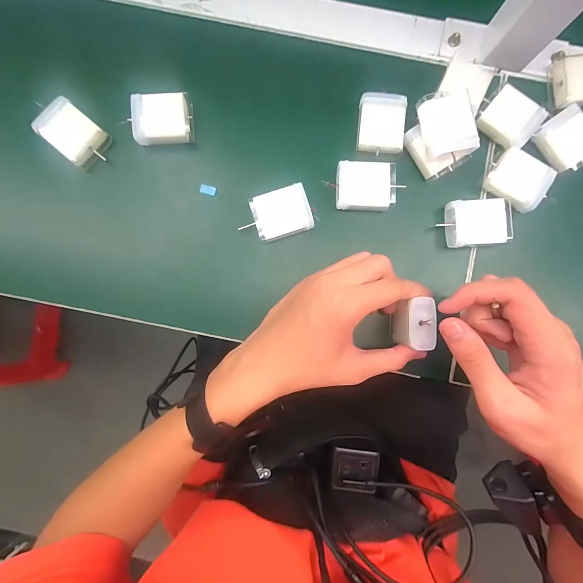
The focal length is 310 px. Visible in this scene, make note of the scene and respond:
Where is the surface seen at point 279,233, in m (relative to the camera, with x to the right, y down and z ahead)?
(-0.010, -0.052, 0.272)

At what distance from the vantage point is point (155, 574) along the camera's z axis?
228mm

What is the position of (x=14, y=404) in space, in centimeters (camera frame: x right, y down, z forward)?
(-78.2, 31.8, 86.8)

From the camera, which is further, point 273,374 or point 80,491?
point 80,491

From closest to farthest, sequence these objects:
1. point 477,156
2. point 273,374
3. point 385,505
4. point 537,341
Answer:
point 537,341
point 273,374
point 477,156
point 385,505

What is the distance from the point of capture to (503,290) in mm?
194

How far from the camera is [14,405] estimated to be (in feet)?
2.857

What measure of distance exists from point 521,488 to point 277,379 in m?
0.215

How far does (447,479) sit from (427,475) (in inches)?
1.44

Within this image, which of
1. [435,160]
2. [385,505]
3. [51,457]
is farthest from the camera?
[51,457]

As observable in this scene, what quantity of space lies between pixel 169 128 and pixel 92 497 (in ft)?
1.104

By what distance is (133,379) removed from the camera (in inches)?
46.85

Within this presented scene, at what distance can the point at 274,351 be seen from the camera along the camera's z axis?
235mm

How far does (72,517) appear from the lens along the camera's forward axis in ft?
0.886

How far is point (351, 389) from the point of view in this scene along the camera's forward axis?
41.2 centimetres

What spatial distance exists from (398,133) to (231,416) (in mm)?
285

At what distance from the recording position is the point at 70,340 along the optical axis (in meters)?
0.964

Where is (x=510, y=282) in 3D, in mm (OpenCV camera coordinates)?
(136, -5, 192)

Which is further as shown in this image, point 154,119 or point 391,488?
point 391,488

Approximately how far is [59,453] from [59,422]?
129 millimetres

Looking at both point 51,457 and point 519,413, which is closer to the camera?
point 519,413

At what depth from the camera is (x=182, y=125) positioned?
27.7cm

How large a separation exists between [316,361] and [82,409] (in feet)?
3.853
